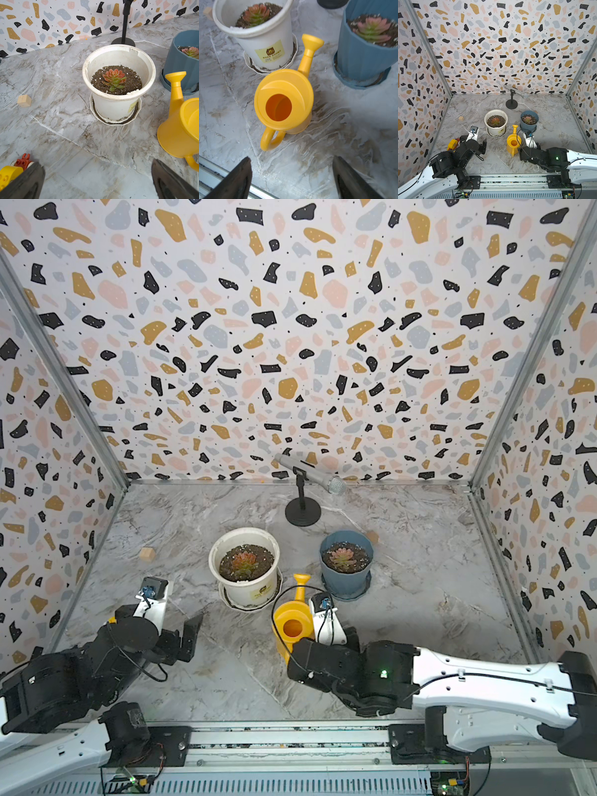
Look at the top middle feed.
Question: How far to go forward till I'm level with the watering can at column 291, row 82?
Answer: 10.3cm.

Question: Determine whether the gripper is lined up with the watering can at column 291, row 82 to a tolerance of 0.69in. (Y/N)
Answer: N.

